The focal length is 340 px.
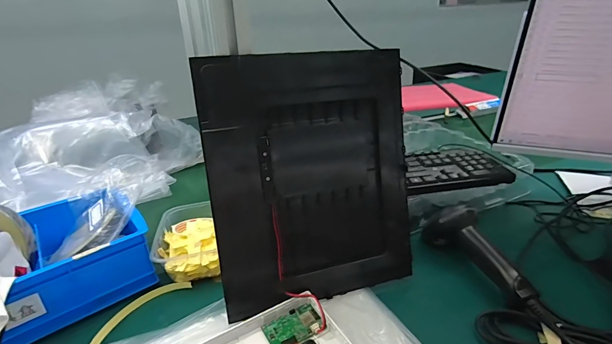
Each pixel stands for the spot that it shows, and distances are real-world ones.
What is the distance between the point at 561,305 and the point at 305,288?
381mm

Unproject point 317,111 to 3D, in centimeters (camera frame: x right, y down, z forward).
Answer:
(1.4, -7.0, 39.7)

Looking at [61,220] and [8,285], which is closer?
[8,285]

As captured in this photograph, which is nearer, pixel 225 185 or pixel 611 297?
pixel 225 185

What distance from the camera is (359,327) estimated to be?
39.1 cm

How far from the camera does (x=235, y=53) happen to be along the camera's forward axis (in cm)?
36.2

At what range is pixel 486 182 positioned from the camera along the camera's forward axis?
22.01 inches

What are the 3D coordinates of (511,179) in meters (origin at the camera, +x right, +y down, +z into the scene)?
(0.339, 0.013, 0.565)

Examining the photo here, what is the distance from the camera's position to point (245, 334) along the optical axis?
38.2 cm

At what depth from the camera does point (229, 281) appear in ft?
1.270

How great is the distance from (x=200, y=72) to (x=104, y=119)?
46.7cm

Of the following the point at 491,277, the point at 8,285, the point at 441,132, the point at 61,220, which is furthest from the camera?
the point at 441,132

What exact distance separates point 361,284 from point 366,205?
10.2 cm

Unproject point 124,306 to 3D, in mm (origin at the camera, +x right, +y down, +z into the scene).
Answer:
(-233, 174, 441)

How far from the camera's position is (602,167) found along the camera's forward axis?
2.265 ft

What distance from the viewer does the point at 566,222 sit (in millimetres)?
574

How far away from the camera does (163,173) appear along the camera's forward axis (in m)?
0.748

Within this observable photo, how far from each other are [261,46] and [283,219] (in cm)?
63.6

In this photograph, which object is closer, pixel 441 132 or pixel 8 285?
pixel 8 285

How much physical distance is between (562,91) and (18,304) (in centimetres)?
79.9

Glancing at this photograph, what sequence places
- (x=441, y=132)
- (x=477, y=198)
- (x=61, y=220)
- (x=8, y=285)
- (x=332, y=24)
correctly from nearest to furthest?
1. (x=8, y=285)
2. (x=61, y=220)
3. (x=477, y=198)
4. (x=332, y=24)
5. (x=441, y=132)

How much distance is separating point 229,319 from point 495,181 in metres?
0.460

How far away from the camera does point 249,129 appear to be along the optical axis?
36.5 cm
